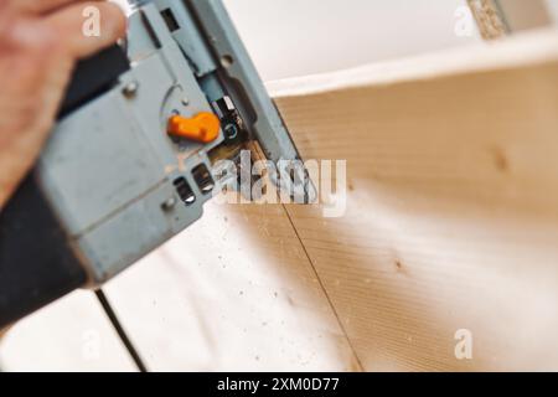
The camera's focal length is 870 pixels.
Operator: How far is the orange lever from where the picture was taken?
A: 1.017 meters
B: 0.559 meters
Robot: B
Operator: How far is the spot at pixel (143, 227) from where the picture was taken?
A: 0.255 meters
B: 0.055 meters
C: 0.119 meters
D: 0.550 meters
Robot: D
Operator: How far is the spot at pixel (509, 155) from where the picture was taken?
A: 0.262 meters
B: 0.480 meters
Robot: B
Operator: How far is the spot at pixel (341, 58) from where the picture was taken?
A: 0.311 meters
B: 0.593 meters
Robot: B
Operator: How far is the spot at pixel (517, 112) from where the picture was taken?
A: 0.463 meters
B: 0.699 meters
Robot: A
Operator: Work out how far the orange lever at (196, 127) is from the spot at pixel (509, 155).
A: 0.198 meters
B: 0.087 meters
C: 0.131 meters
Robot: A
